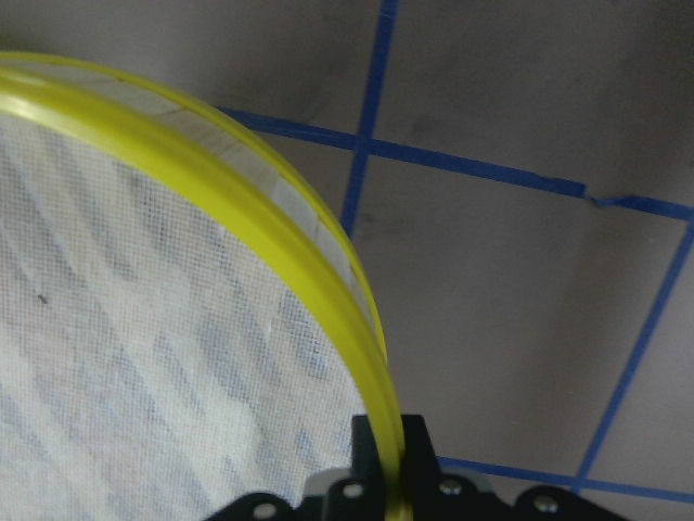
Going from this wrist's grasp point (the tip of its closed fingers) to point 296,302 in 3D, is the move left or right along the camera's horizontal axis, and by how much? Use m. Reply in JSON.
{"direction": "left", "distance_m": 0.028}

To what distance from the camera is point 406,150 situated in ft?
1.068

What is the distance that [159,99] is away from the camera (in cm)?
13.6

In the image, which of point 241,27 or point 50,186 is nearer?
point 50,186

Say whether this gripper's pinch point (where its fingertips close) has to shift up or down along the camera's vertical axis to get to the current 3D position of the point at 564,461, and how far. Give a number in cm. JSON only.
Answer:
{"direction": "down", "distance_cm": 11.1}

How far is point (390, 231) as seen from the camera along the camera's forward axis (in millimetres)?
344

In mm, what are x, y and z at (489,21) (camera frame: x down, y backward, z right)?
(-142, -300, 82)

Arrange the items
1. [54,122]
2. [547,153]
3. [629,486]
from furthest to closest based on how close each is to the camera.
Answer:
[629,486], [547,153], [54,122]

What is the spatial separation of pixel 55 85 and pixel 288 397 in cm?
10.9

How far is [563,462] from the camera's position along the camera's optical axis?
0.418 m

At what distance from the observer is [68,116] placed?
4.07 inches

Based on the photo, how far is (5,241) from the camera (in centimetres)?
14.6

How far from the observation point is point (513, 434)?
407 mm

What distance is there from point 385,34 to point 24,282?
23.9cm

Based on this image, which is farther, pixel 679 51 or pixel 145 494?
pixel 679 51

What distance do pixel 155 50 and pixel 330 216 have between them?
214 mm

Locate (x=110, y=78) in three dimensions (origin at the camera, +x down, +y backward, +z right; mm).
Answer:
(-48, -135, -66)

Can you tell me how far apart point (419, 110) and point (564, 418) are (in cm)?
27.1

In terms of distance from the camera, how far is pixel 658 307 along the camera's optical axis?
1.212 ft

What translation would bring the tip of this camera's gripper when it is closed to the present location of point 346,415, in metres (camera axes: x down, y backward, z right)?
(-0.009, -0.003, -0.013)

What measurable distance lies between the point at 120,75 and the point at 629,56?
29.8cm

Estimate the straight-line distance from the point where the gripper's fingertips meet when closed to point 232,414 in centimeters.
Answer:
5.2

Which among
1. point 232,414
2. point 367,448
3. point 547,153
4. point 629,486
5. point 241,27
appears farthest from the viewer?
point 629,486

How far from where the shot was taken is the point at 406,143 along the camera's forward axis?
324 millimetres

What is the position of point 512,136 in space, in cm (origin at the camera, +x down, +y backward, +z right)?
(-7.8, -32.4, 10.3)

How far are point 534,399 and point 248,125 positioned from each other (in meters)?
0.297
